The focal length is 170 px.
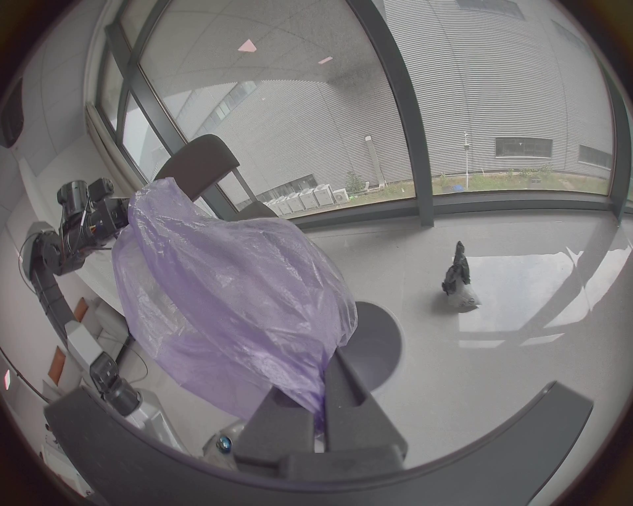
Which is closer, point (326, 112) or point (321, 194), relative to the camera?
point (326, 112)

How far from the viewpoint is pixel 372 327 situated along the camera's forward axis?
1.348 feet

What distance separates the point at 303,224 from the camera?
46.85 inches

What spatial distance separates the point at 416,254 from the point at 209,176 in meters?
0.919

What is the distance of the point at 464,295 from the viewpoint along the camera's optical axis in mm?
410

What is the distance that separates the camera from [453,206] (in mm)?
670

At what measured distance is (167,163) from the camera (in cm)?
51.0

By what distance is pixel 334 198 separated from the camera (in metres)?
1.006

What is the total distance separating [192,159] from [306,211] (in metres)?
0.764

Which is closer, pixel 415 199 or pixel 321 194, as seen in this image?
pixel 415 199

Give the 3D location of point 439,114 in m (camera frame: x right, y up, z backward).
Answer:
(0.498, 0.557, -0.469)

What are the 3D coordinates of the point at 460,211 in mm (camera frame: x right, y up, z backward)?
(704, 204, -665)

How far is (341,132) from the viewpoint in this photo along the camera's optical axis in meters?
0.710

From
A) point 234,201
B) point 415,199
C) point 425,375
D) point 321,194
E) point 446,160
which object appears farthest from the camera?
point 234,201

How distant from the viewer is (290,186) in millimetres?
1061

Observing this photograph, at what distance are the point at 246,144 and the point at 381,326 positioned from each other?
3.884ft

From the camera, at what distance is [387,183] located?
815mm

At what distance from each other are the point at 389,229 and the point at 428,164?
14.74 inches

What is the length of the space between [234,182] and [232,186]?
4.6cm

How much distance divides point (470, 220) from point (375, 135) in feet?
1.944

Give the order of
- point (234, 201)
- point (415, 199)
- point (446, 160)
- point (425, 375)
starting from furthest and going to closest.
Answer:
point (234, 201) > point (415, 199) > point (446, 160) > point (425, 375)

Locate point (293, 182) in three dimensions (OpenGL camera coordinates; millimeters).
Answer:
(-138, 449, -1023)

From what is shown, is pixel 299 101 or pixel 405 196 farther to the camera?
pixel 405 196
